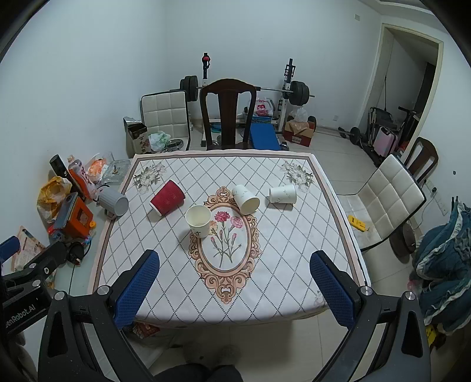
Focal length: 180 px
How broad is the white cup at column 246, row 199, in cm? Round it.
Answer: 6 cm
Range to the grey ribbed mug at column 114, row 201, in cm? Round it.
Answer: 54 cm
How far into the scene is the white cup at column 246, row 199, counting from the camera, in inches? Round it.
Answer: 23 in
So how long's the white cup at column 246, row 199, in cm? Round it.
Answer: 11 cm
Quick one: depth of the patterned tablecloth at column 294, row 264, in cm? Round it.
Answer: 51 cm
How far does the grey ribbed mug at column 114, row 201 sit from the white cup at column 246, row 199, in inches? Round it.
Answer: 18 in
